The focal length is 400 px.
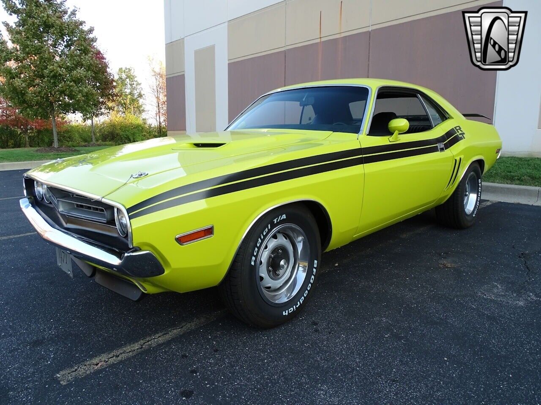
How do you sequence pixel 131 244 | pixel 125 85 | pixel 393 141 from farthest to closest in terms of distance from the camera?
pixel 125 85, pixel 393 141, pixel 131 244

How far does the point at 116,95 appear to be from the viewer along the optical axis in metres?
22.8

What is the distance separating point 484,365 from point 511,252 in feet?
7.03

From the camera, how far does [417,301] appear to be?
112 inches

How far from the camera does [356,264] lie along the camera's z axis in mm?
3582

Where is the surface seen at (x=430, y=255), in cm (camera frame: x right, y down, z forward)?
(151, 50, 379)

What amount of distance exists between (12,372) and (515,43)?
980 centimetres

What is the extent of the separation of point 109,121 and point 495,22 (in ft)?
91.4

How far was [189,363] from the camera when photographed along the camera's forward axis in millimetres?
2131

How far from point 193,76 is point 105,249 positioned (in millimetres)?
16959

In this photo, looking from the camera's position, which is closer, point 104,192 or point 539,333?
point 104,192

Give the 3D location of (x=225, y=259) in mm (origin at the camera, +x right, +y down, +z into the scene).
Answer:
(-235, 302, 2111)

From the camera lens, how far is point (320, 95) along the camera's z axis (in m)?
3.53

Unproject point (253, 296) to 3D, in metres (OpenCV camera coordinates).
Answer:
(-0.09, 0.53, 2.27)

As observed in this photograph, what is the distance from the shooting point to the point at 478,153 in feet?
14.8

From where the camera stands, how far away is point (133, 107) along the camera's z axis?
38250 millimetres

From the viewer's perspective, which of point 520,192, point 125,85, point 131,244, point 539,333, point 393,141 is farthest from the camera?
point 125,85

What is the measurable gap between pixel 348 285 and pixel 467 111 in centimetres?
737

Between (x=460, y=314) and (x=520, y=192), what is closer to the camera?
(x=460, y=314)

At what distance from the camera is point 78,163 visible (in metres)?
2.64

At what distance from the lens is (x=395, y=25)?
9.85 metres

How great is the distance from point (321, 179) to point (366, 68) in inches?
354
